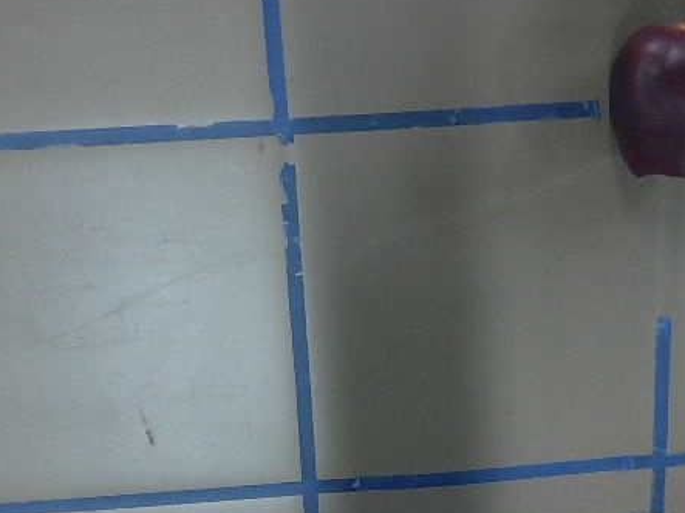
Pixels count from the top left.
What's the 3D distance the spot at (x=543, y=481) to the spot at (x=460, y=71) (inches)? 11
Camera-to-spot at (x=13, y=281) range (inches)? 17
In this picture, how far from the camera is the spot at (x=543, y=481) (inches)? 19
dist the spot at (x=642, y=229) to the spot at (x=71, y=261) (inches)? 14
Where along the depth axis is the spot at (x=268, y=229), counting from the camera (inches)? 17
